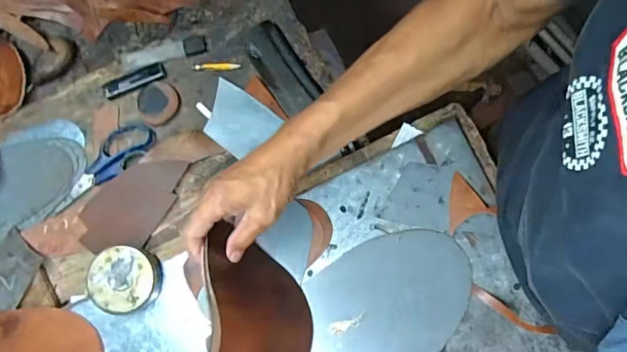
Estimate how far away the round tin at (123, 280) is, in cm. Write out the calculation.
Edges: (85, 280), (161, 280)
Real size across the view ≈ 8.7 cm
Size in the image = 161 − 85 = 76 px
Focal length ≈ 430 px
Distance = focal length × real size ÷ size in the image = 430 × 8.7 ÷ 76 = 49.2 cm
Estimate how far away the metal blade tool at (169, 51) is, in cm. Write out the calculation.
Edges: (120, 61), (206, 42)
Real size across the view ≈ 11.7 cm
Size in the image = √((206 − 120)² + (61 − 42)²) = 88 px
Distance = focal length × real size ÷ size in the image = 430 × 11.7 ÷ 88 = 57.2 cm
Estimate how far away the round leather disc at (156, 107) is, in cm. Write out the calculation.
Edges: (158, 81), (158, 128)
Real size across the view ≈ 6.0 cm
Size in the image = 128 − 81 = 47 px
Distance = focal length × real size ÷ size in the image = 430 × 6.0 ÷ 47 = 54.9 cm
